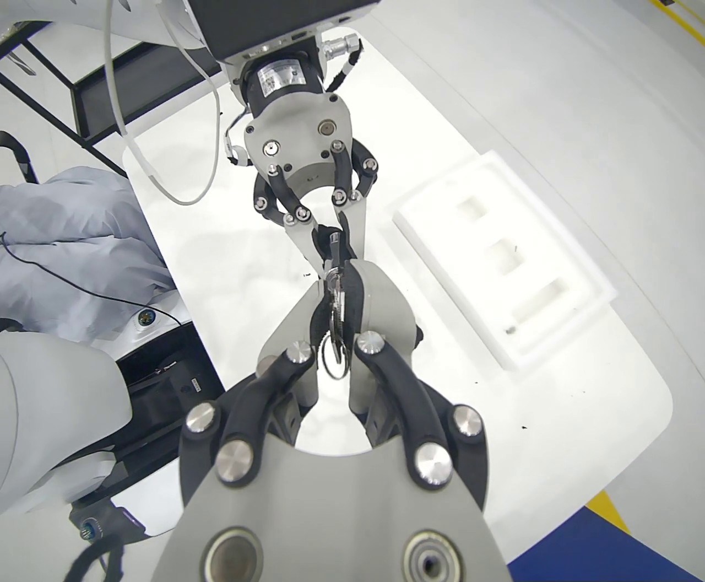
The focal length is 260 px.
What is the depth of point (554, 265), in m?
0.396
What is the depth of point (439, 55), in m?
1.313
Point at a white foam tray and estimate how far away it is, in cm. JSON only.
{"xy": [527, 287], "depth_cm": 39.5}
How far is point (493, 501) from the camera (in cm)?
35.8
